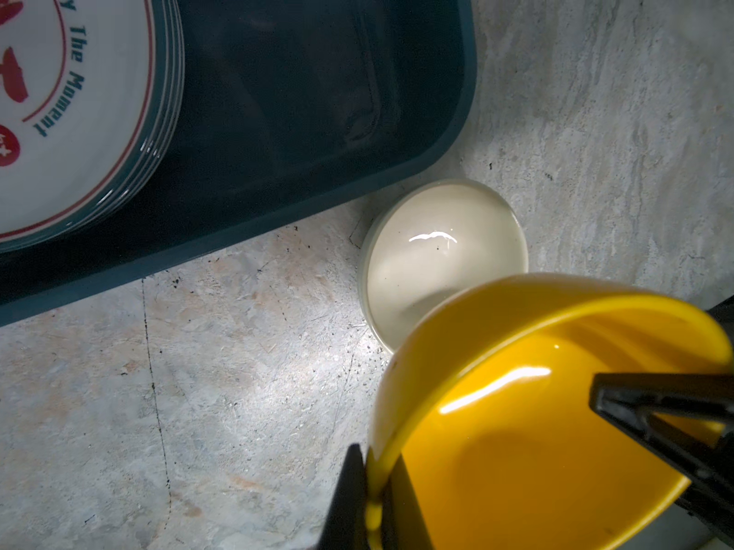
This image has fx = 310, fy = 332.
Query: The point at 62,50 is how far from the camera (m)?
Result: I'd say 0.151 m.
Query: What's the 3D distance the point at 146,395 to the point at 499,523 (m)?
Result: Just about 0.231 m.
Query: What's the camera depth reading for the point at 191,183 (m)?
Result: Looks like 0.198 m.
